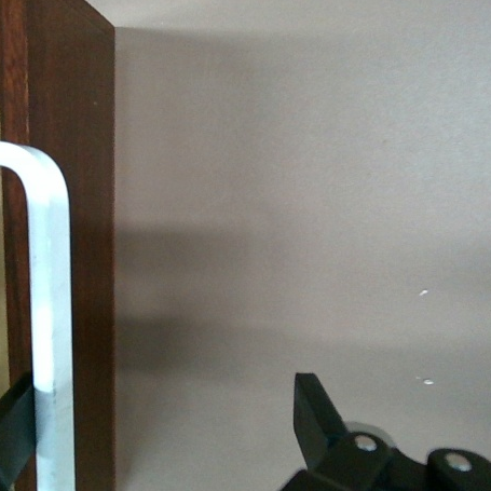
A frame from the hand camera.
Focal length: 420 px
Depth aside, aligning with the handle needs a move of 0.039 metres to the left and 0.085 metres up.
